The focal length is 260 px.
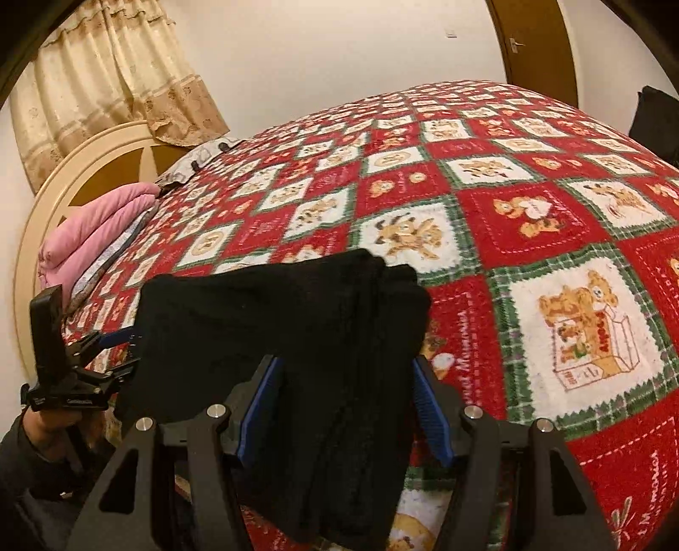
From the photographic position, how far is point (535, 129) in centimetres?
29.7

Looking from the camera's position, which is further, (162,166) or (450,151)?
(162,166)

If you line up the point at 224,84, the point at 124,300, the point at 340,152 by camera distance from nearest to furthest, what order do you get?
1. the point at 124,300
2. the point at 340,152
3. the point at 224,84

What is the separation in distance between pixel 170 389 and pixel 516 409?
0.207 metres

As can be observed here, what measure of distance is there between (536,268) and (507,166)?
0.516 feet

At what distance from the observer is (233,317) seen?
0.542 feet

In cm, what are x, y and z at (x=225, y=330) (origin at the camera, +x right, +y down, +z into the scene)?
(-7.8, 2.6, 16.2)

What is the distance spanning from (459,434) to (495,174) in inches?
9.05

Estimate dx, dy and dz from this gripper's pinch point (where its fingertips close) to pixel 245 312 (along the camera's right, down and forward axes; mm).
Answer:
(-64, -23, 35)

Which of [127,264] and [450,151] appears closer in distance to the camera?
[450,151]

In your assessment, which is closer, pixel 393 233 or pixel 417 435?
pixel 417 435

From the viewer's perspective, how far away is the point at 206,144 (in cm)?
112.2

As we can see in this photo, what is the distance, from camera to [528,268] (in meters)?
0.116

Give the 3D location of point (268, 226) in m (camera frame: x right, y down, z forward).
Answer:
(-0.090, -0.080, 0.308)

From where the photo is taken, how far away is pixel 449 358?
0.112 m

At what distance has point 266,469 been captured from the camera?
0.097m

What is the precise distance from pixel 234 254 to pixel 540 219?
30.1cm

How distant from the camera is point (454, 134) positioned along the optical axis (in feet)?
1.132

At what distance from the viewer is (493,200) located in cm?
16.8

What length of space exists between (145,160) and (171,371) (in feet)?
4.964

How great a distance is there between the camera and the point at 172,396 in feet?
0.478

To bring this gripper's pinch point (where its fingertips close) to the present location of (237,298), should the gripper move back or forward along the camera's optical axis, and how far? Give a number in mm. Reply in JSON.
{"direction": "forward", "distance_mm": 42}

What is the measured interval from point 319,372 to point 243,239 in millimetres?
236

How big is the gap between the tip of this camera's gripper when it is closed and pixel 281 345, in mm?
38

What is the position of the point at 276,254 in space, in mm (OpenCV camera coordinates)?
(-64, -37, 253)

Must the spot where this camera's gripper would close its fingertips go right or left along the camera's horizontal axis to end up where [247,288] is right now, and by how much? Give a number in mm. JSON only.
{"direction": "left", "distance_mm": 66}

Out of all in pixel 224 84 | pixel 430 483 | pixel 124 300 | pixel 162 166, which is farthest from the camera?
pixel 224 84
